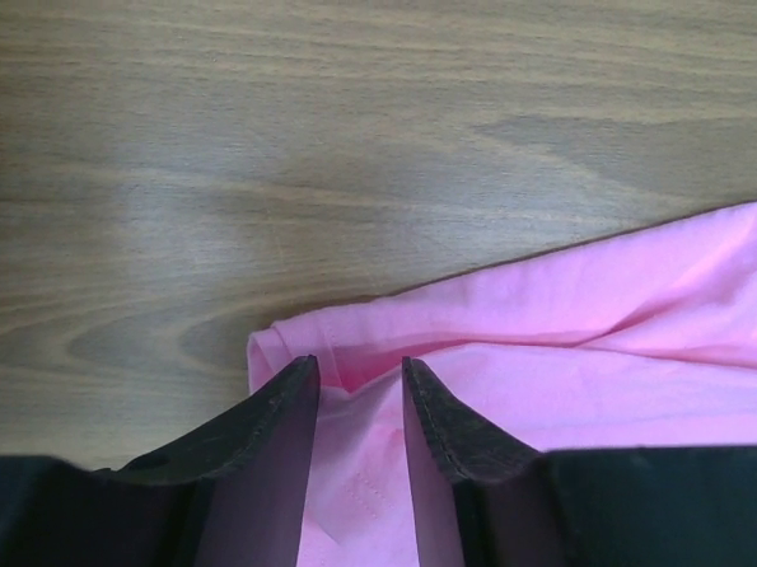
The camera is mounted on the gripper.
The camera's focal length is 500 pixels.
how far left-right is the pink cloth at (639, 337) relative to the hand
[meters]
0.107 m right
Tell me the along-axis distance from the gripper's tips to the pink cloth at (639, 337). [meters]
0.031 m
